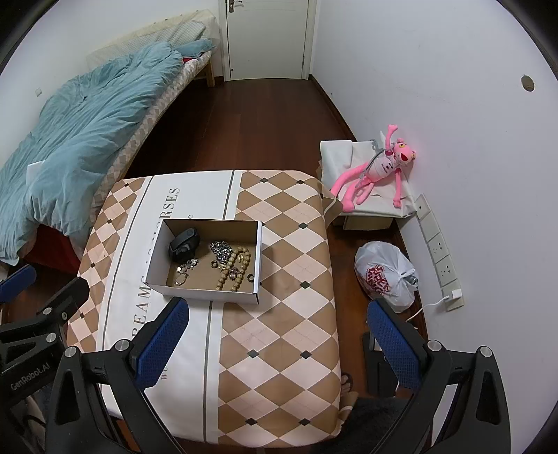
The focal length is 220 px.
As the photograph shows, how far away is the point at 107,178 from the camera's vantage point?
19.94 inches

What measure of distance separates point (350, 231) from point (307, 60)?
2018mm

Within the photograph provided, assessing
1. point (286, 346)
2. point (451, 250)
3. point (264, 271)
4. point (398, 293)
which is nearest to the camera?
point (286, 346)

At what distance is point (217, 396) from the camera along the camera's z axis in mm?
261

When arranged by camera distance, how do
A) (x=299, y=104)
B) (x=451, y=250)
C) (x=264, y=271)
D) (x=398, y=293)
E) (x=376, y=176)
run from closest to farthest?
(x=264, y=271), (x=451, y=250), (x=398, y=293), (x=376, y=176), (x=299, y=104)

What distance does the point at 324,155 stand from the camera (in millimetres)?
919

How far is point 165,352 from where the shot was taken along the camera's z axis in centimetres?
7.7

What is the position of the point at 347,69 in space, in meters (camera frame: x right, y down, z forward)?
(0.471, -1.116, 1.052)

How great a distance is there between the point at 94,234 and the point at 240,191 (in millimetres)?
392

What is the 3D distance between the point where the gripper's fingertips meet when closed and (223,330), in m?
0.238

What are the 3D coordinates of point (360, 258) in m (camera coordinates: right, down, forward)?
(0.321, 0.083, 0.788)

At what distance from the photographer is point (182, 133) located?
4.352 feet

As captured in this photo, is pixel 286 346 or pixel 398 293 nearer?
pixel 286 346

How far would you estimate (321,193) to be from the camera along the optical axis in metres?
0.512

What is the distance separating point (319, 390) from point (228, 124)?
1583 millimetres

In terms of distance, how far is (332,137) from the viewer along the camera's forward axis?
4.410ft

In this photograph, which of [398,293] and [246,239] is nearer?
[246,239]

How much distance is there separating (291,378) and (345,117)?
5.045 feet

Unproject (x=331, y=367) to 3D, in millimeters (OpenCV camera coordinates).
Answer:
(86, 209, 290)

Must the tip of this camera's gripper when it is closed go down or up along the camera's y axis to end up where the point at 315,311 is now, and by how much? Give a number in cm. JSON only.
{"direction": "down", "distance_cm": 8.7}

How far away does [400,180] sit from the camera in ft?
2.442

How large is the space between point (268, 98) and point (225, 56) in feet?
2.595

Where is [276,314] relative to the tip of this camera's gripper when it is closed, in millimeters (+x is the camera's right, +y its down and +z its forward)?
(-3, 89, 207)

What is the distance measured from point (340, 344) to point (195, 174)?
736mm

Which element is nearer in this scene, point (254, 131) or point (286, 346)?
point (286, 346)

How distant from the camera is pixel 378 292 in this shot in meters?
0.652

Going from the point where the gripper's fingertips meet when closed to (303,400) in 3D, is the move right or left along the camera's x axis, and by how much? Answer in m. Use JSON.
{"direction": "right", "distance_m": 0.040}
